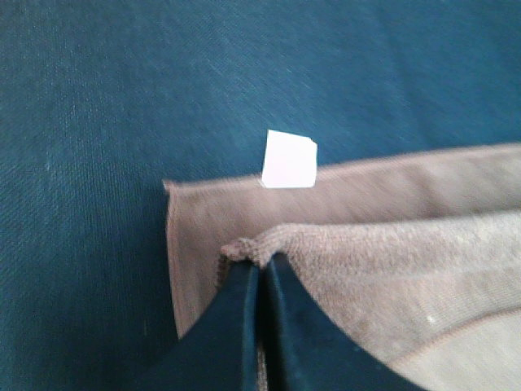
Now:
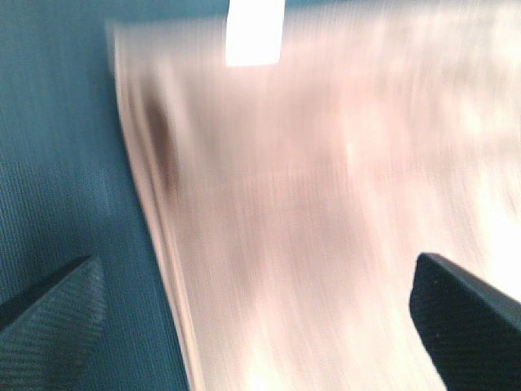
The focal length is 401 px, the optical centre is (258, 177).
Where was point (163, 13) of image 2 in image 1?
[211, 174]
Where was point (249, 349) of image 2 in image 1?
out of view
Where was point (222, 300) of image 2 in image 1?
out of view
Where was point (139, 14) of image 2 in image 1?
[192, 175]
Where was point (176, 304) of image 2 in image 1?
out of view
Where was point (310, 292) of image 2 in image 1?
out of view
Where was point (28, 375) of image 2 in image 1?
on the gripper
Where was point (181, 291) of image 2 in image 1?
out of view
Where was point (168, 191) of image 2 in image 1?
hidden
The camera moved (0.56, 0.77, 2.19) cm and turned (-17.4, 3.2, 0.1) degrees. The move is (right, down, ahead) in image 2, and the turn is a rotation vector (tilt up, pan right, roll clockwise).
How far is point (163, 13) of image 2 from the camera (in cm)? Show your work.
Same point in image 1: (211, 174)
Lens distortion: small
With the camera's turn undone = (211, 174) rotated by (17.4, -3.2, -0.1) degrees = (185, 48)
Shift in y = 48 − 13 = 35 px
Pixels from centre = 48 − 177 = -129 px
Depth = (focal length × move down − pixels from centre × move ahead) ÷ shift = (401 × 0.77 − (-129) × 2.19) ÷ 35 = (308.77 − (-282.51)) ÷ 35 = 591.28 ÷ 35 = 16.9 cm
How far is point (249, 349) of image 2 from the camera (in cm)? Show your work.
Same point in image 1: out of view, so can't triangulate
Depth ≈ 18.4 cm
